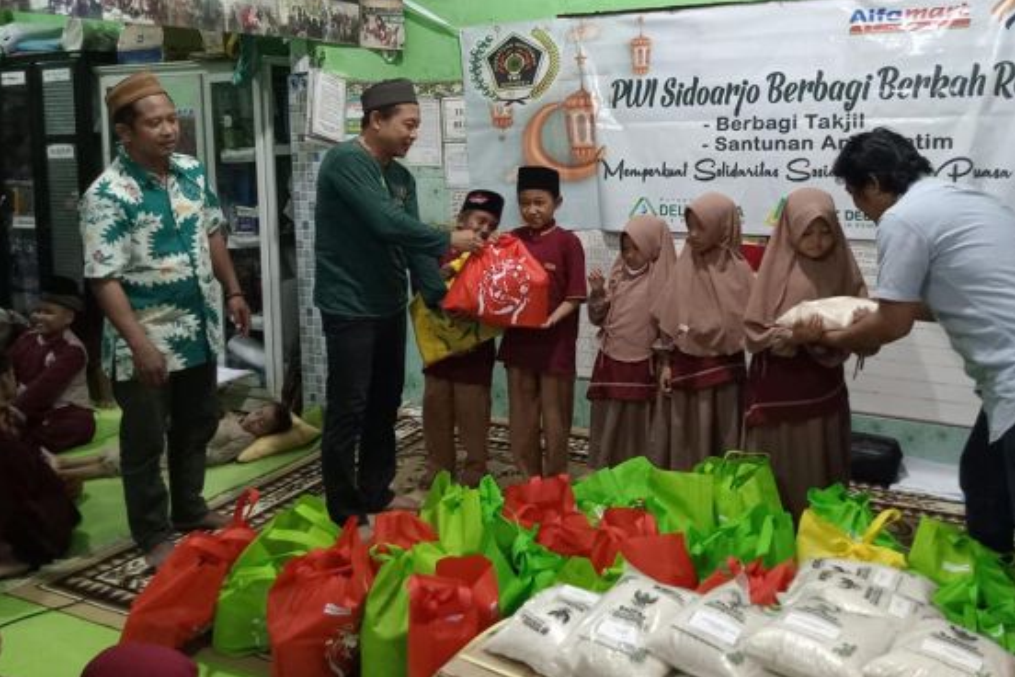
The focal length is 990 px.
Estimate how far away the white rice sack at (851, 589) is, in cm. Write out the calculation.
Opposite edges: (783, 595), (943, 616)
Physical size ≈ 31.5 cm
Size in pixels = √((943 - 783)² + (616 - 595)²) = 161 px
Depth = focal length × physical size / size in pixels = 990 × 31.5 / 161 = 193.7 cm
